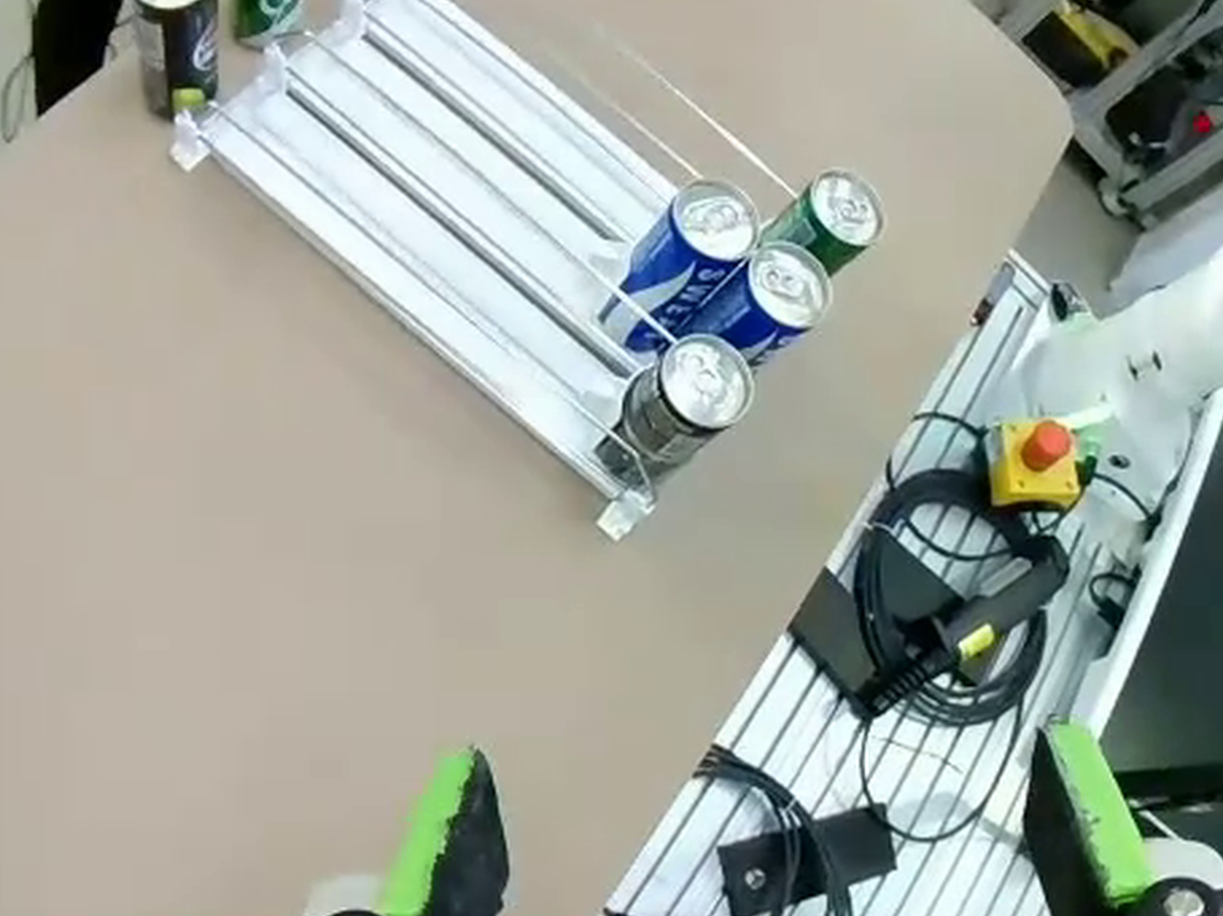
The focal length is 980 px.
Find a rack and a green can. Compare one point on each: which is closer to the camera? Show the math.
Rack: at (443, 173), depth ≈ 60.8 cm
Green can: at (833, 219), depth ≈ 54.9 cm
Comparison: 54.9 < 60.8
Closer to the camera: green can
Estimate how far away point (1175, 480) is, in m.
1.008
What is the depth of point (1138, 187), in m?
2.302
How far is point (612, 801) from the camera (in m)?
0.556
